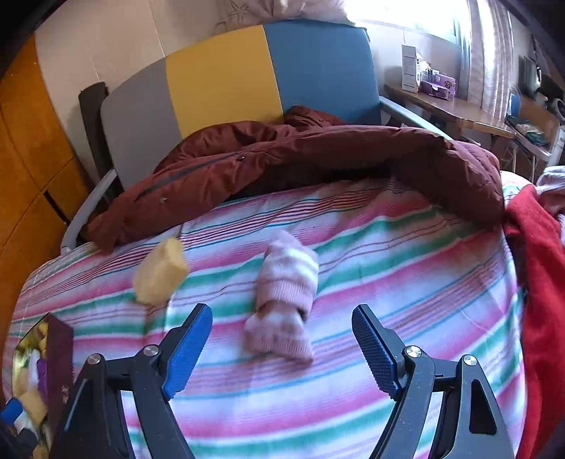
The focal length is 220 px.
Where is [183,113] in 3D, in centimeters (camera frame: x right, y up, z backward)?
(-35.5, 48.3, -61.3)

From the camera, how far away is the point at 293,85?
23.11 inches

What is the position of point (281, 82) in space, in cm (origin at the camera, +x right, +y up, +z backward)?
(-0.2, 55.8, -57.8)

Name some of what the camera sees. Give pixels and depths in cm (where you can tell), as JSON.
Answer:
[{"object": "pink striped rolled sock", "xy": [286, 300], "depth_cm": 16.5}, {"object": "cluttered desk", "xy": [456, 106]}, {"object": "maroon jacket", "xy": [300, 155], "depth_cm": 26.4}, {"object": "yellow sponge block", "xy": [161, 272], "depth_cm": 19.6}]

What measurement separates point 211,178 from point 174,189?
0.176 ft

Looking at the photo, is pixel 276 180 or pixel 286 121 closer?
pixel 276 180

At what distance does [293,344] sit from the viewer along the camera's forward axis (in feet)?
0.527

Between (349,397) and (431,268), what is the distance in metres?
0.158

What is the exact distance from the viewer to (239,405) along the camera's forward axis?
14.4 centimetres

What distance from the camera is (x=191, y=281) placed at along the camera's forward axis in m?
0.230

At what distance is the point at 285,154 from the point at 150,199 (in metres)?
0.192

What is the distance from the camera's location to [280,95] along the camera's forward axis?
0.608m

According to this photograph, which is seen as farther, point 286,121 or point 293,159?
point 286,121

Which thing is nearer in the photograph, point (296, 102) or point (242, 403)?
point (242, 403)

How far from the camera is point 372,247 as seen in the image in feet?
0.721

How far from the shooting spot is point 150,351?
67mm

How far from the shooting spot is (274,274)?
0.583 ft

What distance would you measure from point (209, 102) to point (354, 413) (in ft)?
2.795
